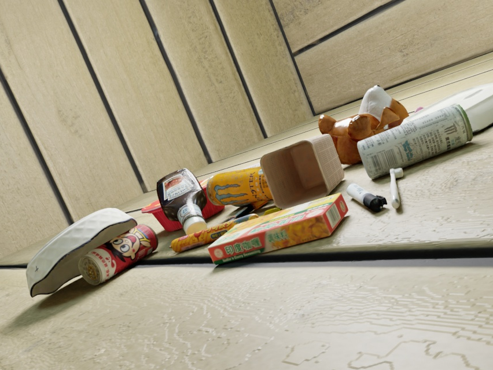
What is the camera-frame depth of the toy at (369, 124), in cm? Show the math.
Edges: (336, 151), (404, 106)
Actual size parallel to the image plane: about 15.0 cm
Apparent size = sqrt((404 - 336)^2 + (151 - 106)^2) = 82 px
Focal length: about 530 px
Depth = focal length * actual size / apparent size = 530 * 15.0 / 82 = 97.0 cm
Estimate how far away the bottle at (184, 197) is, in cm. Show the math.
Edges: (169, 173), (198, 231)
Actual size parallel to the image plane: about 11.1 cm
Apparent size = sqrt((198 - 169)^2 + (231 - 173)^2) = 65 px
Depth = focal length * actual size / apparent size = 530 * 11.1 / 65 = 90.5 cm
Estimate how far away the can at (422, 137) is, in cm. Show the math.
Edges: (361, 161), (468, 120)
Actual size parallel to the image plane: about 16.0 cm
Apparent size = sqrt((468 - 361)^2 + (161 - 120)^2) = 115 px
Depth = focal length * actual size / apparent size = 530 * 16.0 / 115 = 73.7 cm
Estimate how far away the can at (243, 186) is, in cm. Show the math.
Edges: (207, 194), (267, 183)
Actual size parallel to the image plane: about 10.4 cm
Apparent size = sqrt((267 - 207)^2 + (194 - 183)^2) = 61 px
Depth = focal length * actual size / apparent size = 530 * 10.4 / 61 = 90.4 cm
